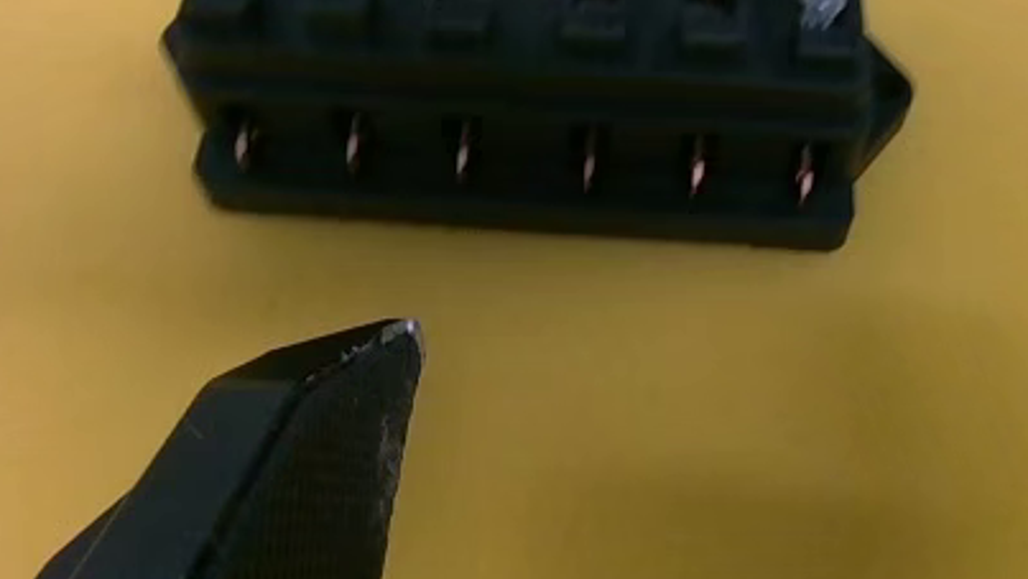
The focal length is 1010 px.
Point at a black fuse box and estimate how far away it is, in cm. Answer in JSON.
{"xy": [465, 47], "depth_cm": 12.7}
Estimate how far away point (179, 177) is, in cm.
14.7
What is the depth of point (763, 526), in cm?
12.2
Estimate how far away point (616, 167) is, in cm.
13.9
